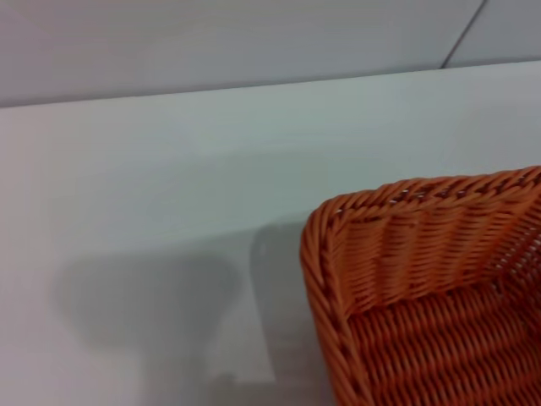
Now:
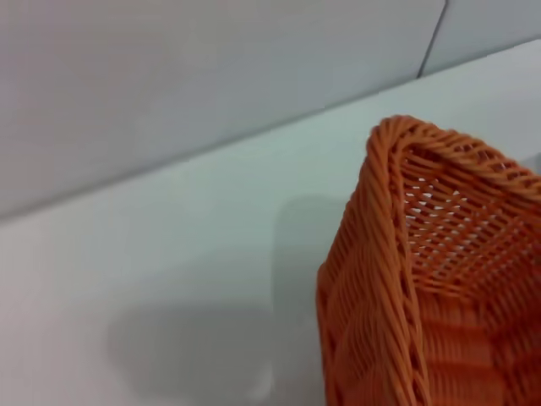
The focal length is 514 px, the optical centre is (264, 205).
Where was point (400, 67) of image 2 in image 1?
[427, 53]
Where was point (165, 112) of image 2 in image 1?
[184, 38]
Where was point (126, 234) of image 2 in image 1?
[118, 155]
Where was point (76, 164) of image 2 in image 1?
[81, 72]
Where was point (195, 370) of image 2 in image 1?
[162, 301]
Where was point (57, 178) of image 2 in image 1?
[59, 82]
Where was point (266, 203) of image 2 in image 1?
[266, 156]
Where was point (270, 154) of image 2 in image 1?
[280, 110]
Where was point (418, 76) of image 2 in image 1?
[441, 67]
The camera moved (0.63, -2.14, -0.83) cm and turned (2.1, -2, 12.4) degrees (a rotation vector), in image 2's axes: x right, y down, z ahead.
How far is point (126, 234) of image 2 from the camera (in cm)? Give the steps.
In image 1: (118, 155)
Lens distortion: small
Corrected for the turn = (118, 155) rotated by (-2.1, 2, -12.4) degrees = (132, 204)
Shift in y = 204 − 234 = -30 px
Pixels from centre = 204 − 205 = -1 px
Depth = (focal length × move down − pixels from centre × move ahead) / shift = (514 × (-2.14) − (-1) × (-0.83)) / (-30) = (-1099.96 − 0.83) / (-30) = -1100.79 / (-30) = 36.7 cm
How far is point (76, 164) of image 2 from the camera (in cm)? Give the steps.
In image 1: (81, 72)
Lens distortion: small
Corrected for the turn = (81, 72) rotated by (-2.1, 2, -12.4) degrees = (80, 133)
Shift in y = 133 − 164 = -31 px
Pixels from centre = 133 − 205 = -72 px
Depth = (focal length × move down − pixels from centre × move ahead) / shift = (514 × (-2.14) − (-72) × (-0.83)) / (-31) = (-1099.96 − 59.76) / (-31) = -1159.72 / (-31) = 37.4 cm
